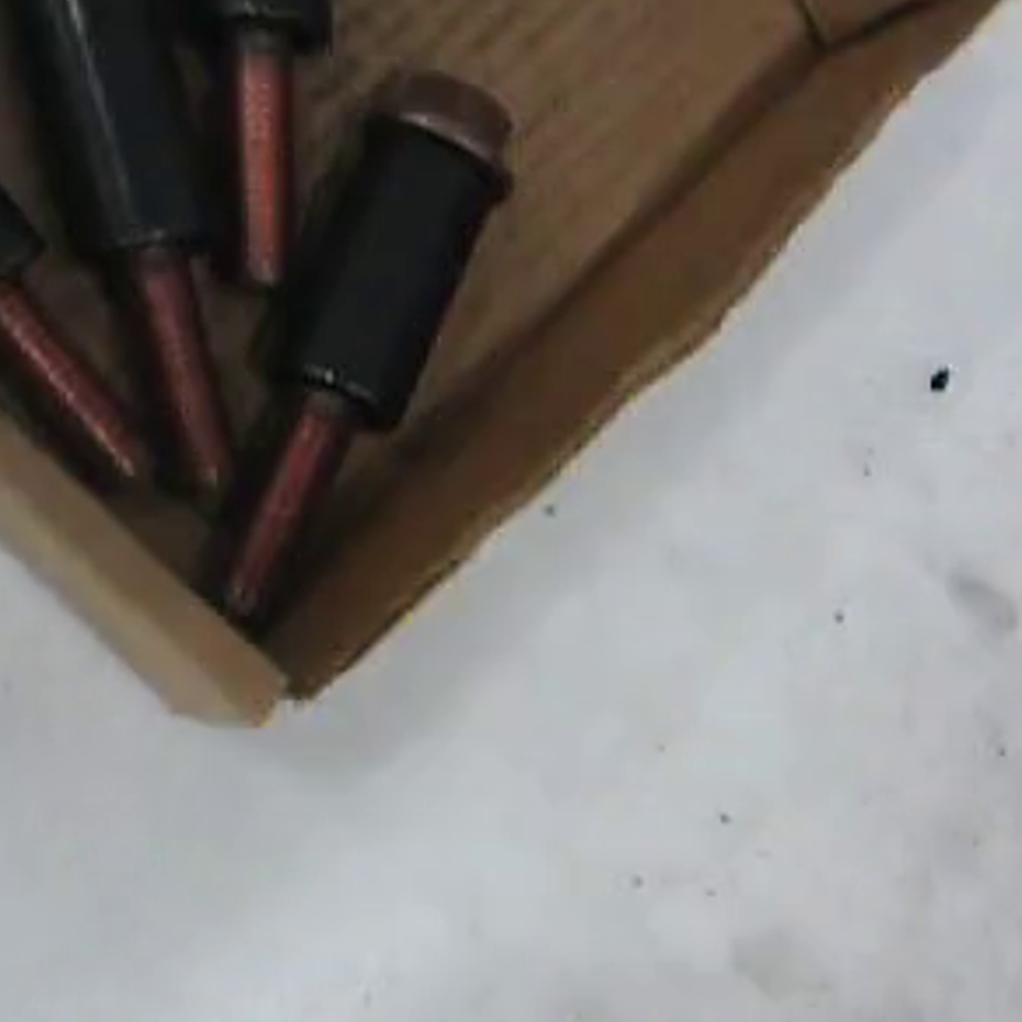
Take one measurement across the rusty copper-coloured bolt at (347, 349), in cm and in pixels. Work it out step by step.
True size ≈ 1.7 cm
Edge pixels: (290, 324), (417, 381)
Apparent size = √((417 − 290)² + (381 − 324)²) = 139 px
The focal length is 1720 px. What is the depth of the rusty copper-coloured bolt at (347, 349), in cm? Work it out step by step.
Depth = focal length × true size / apparent size = 1720 × 1.7 / 139 = 21.0 cm
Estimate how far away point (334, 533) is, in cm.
22.8
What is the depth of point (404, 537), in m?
0.216
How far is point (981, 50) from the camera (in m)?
0.285
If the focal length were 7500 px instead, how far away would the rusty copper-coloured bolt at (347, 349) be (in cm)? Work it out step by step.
Depth = focal length × true size / apparent size = 7500 × 1.7 / 139 = 91.7 cm
